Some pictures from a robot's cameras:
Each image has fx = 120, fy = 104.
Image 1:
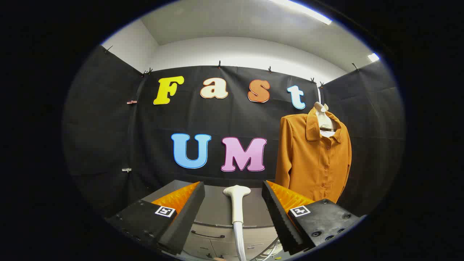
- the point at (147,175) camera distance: 82cm
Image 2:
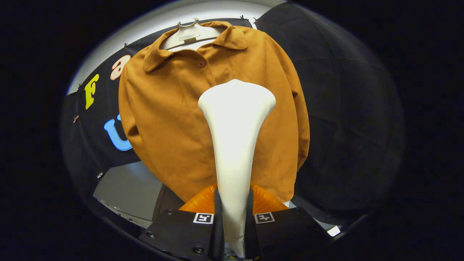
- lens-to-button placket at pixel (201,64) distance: 18cm
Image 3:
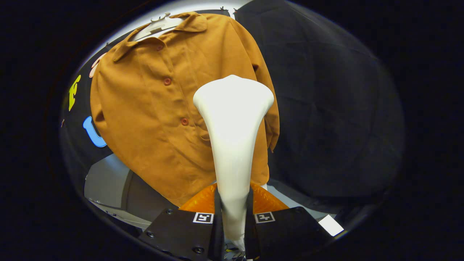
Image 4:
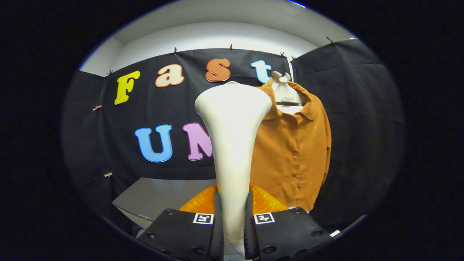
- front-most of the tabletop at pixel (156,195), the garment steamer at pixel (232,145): the garment steamer
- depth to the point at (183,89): 78cm
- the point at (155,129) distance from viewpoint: 75cm
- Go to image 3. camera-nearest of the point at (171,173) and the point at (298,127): the point at (171,173)
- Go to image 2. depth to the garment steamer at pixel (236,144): 11cm
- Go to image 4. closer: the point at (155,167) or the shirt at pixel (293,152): the shirt at pixel (293,152)
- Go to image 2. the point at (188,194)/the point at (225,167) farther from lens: the point at (188,194)
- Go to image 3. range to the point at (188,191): 28cm
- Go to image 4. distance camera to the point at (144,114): 71cm
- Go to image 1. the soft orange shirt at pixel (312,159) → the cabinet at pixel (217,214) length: 43cm
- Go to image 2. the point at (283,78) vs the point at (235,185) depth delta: 11cm
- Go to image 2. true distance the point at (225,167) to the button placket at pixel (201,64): 21cm
